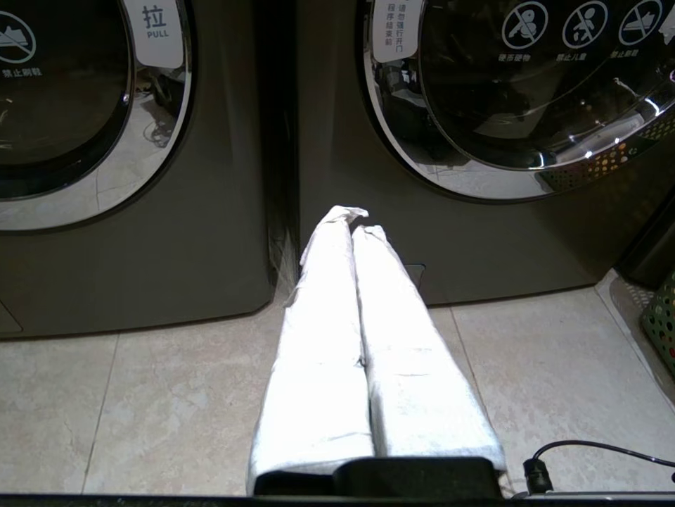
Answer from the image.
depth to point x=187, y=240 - 0.754 metres
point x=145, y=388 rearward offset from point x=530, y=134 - 0.133 metres
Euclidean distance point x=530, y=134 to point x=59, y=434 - 0.917 metres
